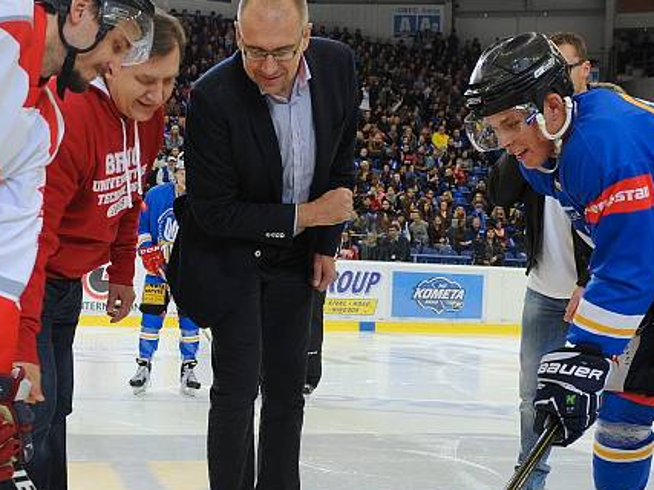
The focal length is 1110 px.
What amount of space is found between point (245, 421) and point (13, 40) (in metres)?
1.25

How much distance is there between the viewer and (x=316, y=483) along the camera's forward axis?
13.0ft

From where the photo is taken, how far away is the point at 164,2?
24.2 meters

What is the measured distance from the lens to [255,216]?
277cm

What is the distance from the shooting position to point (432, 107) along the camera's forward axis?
24.0 m

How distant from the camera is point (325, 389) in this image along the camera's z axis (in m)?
6.75

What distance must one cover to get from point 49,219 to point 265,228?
0.54m

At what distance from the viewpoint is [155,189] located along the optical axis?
720 cm

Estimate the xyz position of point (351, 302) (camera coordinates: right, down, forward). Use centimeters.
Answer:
(26, 61, 1185)

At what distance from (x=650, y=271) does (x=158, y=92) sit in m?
1.17

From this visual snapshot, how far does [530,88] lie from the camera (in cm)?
242

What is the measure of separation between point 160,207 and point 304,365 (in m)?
4.12

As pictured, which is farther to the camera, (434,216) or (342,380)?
(434,216)

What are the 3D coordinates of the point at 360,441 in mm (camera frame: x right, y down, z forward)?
(147, 860, 4853)

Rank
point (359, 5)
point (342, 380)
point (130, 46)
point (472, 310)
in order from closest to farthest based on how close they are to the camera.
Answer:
point (130, 46) → point (342, 380) → point (472, 310) → point (359, 5)

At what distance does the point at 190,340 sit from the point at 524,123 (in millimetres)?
4422

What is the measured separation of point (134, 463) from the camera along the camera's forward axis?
4116mm

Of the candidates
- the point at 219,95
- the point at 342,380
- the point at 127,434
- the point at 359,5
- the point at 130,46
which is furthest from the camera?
the point at 359,5

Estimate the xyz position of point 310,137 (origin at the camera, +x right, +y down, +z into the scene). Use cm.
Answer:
(-5, -28, 297)

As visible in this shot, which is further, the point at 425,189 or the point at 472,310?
the point at 425,189

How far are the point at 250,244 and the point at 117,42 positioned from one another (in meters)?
0.93

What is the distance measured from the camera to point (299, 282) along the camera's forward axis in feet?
9.92

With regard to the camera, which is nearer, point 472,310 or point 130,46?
point 130,46
